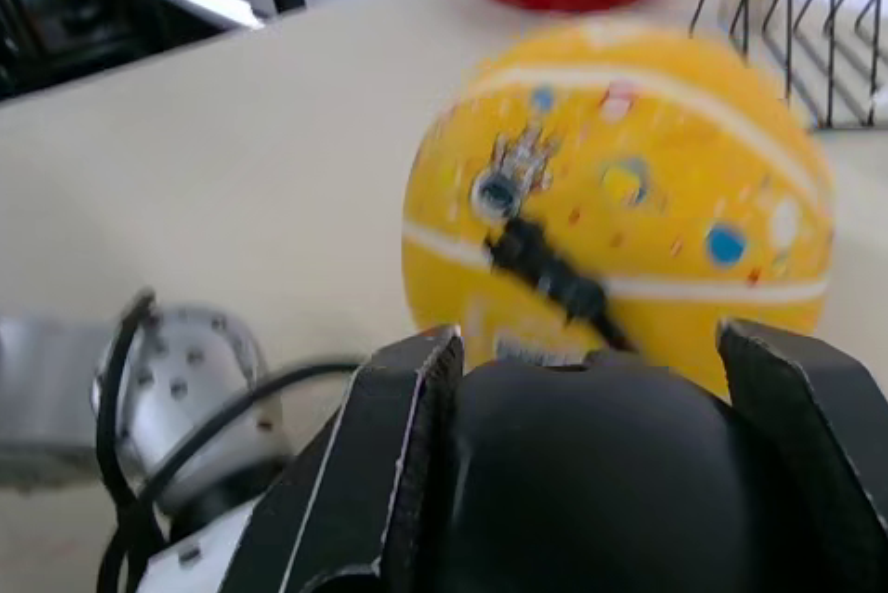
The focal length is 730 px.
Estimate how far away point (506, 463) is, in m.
0.070
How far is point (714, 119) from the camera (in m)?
0.244
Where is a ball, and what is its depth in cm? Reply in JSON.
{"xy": [623, 196], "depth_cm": 24.0}
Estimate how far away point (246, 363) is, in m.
0.278
